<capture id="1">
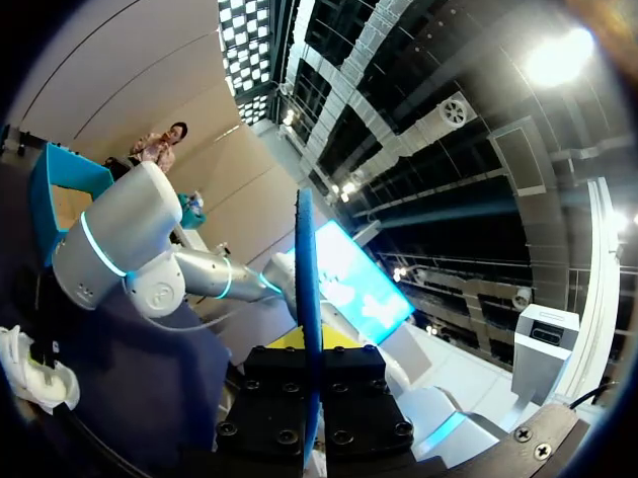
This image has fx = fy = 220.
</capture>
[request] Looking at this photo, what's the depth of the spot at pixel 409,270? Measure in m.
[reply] 7.25 meters
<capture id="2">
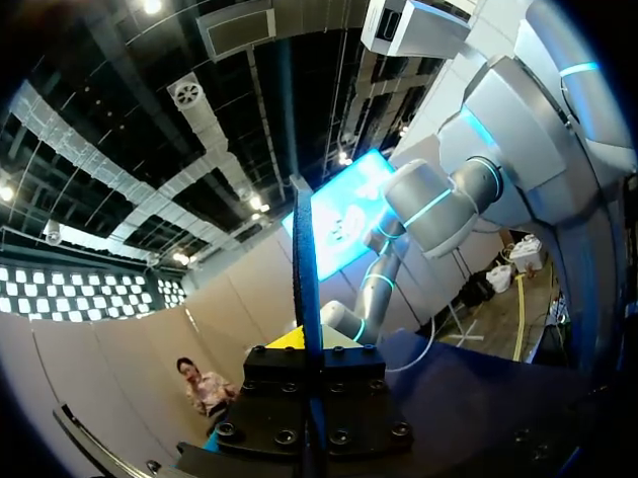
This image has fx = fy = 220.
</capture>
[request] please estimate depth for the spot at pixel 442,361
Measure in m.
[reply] 0.54 meters
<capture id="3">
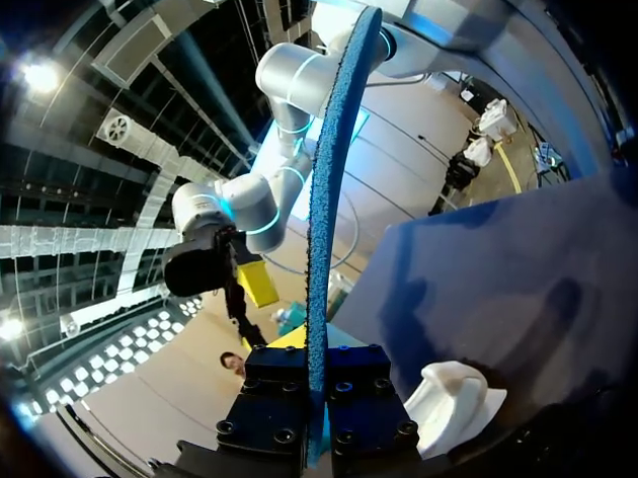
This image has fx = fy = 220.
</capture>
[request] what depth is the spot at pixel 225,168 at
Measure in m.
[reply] 5.99 meters
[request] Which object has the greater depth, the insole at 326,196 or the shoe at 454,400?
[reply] The shoe
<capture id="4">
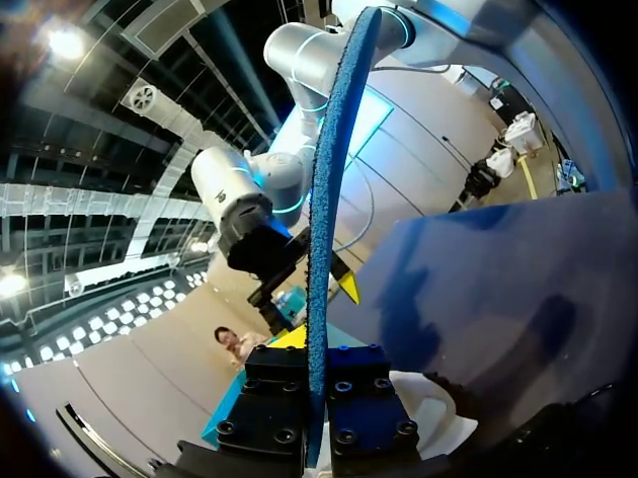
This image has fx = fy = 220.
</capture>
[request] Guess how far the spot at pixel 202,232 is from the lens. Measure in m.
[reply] 6.77 meters
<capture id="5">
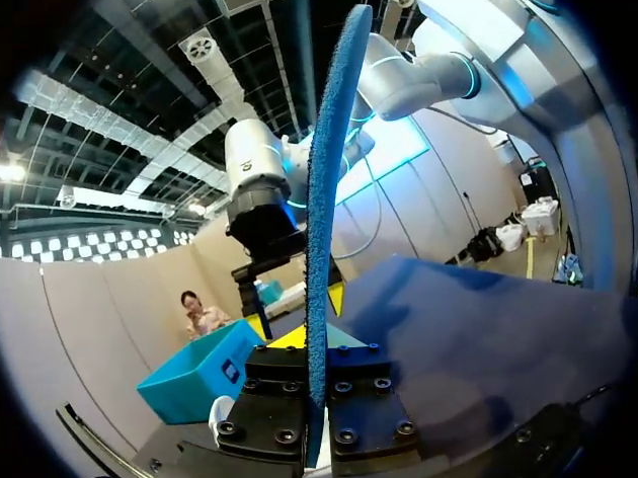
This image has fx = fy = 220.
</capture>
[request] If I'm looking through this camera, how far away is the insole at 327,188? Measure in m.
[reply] 0.06 meters
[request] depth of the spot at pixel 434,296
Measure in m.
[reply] 0.44 meters
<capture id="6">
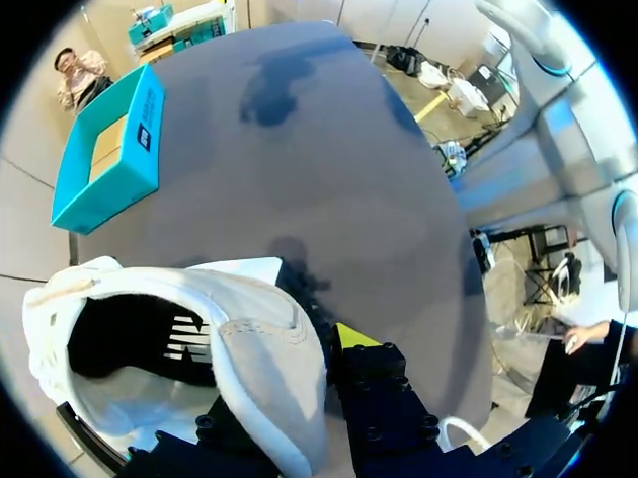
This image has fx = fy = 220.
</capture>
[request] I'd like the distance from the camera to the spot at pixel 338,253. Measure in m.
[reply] 0.38 meters
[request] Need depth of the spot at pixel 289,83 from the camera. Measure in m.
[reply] 0.44 meters
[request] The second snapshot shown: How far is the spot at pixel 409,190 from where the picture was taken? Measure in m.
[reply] 0.34 meters
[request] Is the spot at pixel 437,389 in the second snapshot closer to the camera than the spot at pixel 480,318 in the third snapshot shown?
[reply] No
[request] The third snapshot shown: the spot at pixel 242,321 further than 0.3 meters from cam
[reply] No
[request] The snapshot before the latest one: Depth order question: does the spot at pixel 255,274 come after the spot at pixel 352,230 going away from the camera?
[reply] No
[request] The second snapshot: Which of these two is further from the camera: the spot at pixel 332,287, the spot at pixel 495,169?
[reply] The spot at pixel 332,287
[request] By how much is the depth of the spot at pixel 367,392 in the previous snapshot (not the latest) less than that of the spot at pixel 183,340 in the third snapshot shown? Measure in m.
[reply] 1.89 meters
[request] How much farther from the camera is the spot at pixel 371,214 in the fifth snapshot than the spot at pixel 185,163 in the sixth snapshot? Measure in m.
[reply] 1.77 meters
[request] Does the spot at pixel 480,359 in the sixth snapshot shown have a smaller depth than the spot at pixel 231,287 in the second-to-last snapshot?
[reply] Yes
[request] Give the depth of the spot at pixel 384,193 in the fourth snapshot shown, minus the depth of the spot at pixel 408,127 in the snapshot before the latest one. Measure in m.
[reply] 0.67 meters
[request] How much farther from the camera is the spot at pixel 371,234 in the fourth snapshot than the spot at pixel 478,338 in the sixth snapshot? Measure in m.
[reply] 1.79 meters
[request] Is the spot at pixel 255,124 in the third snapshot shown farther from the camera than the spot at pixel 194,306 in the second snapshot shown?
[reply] Yes
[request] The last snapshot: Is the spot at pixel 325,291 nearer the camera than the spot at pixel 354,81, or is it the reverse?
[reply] The spot at pixel 325,291
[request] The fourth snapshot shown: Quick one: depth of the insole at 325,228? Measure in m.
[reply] 0.06 meters
